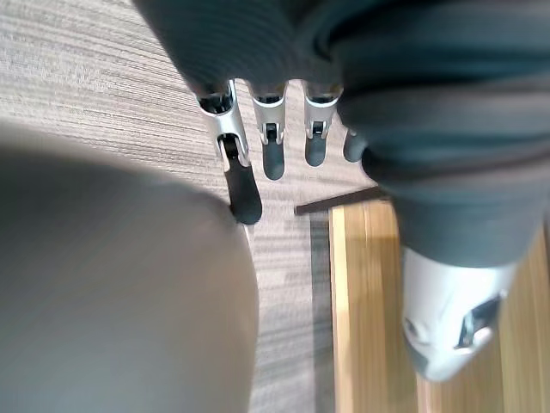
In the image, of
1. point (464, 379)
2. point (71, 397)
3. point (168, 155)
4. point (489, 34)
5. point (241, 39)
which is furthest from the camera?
point (168, 155)

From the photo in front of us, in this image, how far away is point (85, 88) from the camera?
1.252ft

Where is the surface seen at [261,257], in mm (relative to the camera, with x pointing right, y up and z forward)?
(-40, -86, 508)

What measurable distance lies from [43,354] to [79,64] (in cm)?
45.7

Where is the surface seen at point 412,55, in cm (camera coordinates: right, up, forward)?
(2.0, 2.4, 4.0)

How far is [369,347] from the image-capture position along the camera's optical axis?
493mm

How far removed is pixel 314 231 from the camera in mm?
580

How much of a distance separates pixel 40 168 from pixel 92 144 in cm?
33.1

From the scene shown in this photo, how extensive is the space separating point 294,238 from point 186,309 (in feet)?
1.448

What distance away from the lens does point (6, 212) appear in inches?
3.74

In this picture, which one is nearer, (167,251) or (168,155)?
(167,251)

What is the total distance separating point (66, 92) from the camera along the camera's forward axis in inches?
14.53

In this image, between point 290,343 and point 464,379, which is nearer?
point 464,379

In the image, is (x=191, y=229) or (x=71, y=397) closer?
(x=71, y=397)

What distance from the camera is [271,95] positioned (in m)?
0.098

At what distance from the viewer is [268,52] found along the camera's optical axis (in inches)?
2.41

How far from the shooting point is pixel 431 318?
2.56 inches

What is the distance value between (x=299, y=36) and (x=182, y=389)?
0.428 ft

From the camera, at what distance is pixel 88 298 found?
94 millimetres

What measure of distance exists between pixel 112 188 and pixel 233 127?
6.6cm

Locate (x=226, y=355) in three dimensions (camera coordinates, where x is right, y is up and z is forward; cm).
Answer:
(-2.8, -7.1, 13.0)

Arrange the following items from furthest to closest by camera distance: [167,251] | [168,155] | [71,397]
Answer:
[168,155] → [167,251] → [71,397]

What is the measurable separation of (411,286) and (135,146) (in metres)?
0.452
